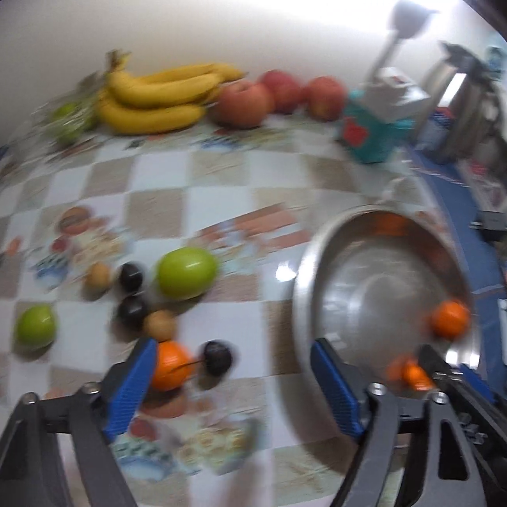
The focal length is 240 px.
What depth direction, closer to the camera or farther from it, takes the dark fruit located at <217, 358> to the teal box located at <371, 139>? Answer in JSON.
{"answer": "farther"}
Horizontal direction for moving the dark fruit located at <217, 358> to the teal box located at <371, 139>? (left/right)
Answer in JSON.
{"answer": "right"}
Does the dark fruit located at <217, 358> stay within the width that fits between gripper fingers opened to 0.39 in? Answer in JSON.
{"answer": false}
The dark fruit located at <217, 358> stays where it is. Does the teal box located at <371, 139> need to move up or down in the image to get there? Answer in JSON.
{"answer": "down"}
